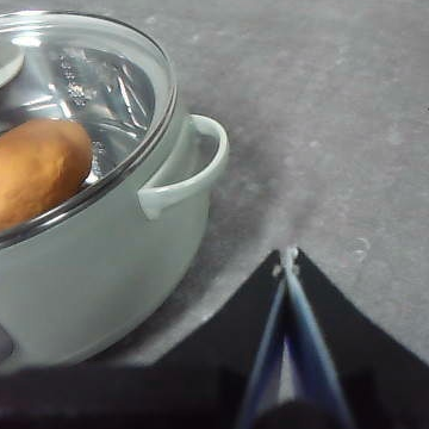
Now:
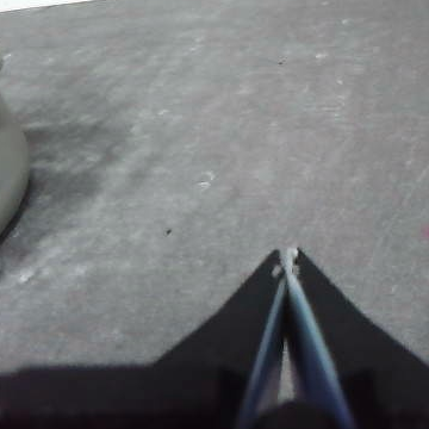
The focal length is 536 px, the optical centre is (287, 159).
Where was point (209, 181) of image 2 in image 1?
[365, 250]
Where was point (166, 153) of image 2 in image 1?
[321, 201]
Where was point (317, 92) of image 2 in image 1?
out of view
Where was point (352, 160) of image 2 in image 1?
out of view
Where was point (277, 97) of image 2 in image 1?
[427, 156]
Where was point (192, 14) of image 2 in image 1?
[334, 10]
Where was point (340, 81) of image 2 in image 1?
out of view
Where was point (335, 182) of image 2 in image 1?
out of view
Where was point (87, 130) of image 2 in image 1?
[244, 149]
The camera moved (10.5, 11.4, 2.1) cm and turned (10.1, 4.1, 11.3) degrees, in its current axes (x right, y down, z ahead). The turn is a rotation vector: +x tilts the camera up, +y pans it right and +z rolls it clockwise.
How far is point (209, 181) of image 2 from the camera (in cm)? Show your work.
In image 1: (365, 250)
Lens distortion: small
Without the rotation = (365, 250) rotated by (-10.1, -4.1, -11.3) degrees = (355, 335)
Shift in y = 335 - 181 = 154 px
Pixels from centre = 335 - 159 = 176 px
Depth = (focal length * move down - pixels from centre * move ahead) / shift = (536 * 11.4 - 176 * 2.1) / 154 = (6110.4 - 369.6) / 154 = 5740.8 / 154 = 37.3 cm
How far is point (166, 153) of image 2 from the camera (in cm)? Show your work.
In image 1: (321, 201)
Lens distortion: small
Without the rotation = (321, 201) rotated by (-10.1, -4.1, -11.3) degrees = (300, 294)
Shift in y = 294 - 153 = 141 px
Pixels from centre = 294 - 159 = 135 px
Depth = (focal length * move down - pixels from centre * move ahead) / shift = (536 * 11.4 - 135 * 2.1) / 141 = (6110.4 - 283.5) / 141 = 5826.9 / 141 = 41.3 cm
